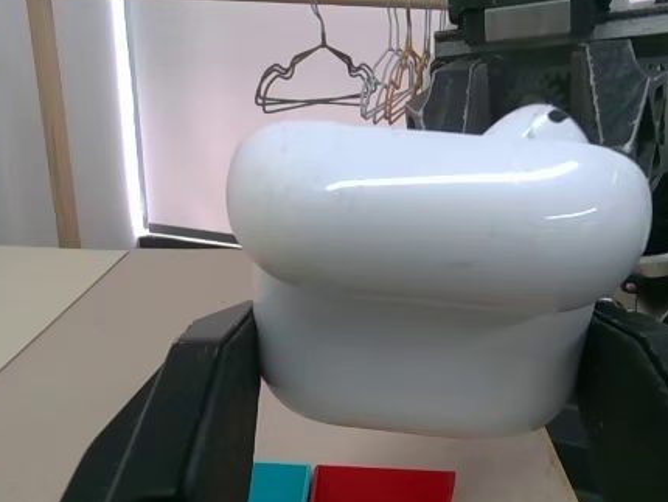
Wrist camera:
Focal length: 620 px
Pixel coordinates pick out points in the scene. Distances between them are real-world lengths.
Pixel (347, 252) and pixel (367, 356) are one inch apart.
Of the pair pixel (48, 10) and pixel (577, 263), the one farther out is pixel (48, 10).
From the viewpoint of this photo, pixel (583, 156) is three inches away.
Looking through the camera, pixel (299, 378) is about four inches away.
Pixel (367, 356) has a depth from the camera of four inches.
The depth of pixel (462, 358) is three inches.
